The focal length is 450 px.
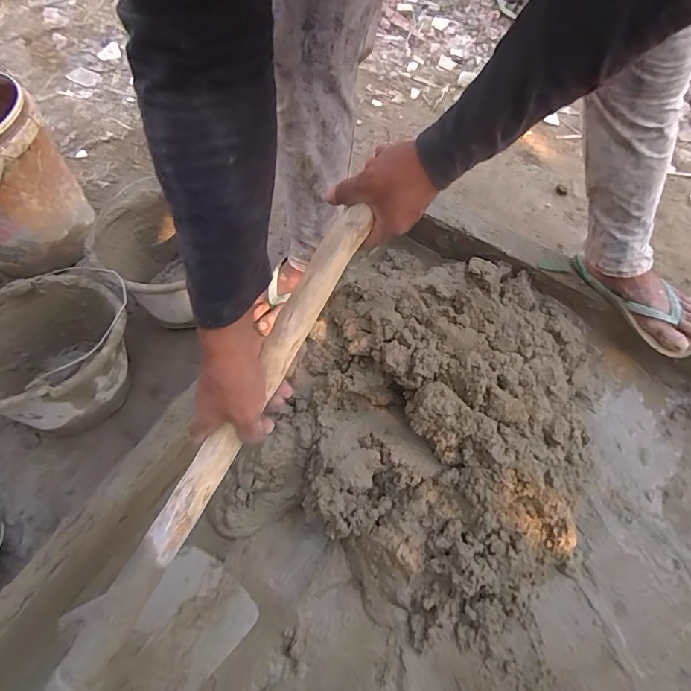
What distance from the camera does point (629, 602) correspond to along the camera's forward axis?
2.728ft

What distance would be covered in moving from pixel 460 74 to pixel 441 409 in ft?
3.90

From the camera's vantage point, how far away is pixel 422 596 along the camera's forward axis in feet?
2.59

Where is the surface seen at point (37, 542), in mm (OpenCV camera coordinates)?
(-571, 361, 857)

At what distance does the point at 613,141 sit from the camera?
66.4 cm

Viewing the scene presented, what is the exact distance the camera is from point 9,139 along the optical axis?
2.686 feet

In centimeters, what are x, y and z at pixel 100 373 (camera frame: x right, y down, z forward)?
(-43.6, 4.7, 79.9)

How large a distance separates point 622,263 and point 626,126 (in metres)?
0.27

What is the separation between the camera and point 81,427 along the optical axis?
0.92m

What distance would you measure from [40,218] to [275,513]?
31.63 inches

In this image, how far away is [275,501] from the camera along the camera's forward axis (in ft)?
2.82

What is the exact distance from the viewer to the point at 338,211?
0.75m

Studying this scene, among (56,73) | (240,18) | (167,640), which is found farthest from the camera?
(56,73)

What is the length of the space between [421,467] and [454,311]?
1.018ft

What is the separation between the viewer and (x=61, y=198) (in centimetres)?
97.6

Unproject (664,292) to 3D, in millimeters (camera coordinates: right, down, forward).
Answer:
(598, -103, 850)

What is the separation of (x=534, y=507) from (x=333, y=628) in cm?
40.0

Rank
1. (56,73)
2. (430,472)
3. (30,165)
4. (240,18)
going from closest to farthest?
(240,18), (430,472), (30,165), (56,73)

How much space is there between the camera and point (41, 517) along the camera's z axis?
86.9cm

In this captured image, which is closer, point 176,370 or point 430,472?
point 430,472

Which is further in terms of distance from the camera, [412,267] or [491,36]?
[491,36]

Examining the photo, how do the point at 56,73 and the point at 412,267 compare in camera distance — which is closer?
the point at 412,267

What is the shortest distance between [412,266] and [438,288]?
0.13 metres
